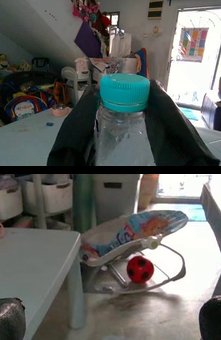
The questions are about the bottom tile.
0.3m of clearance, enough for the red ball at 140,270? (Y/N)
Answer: Y
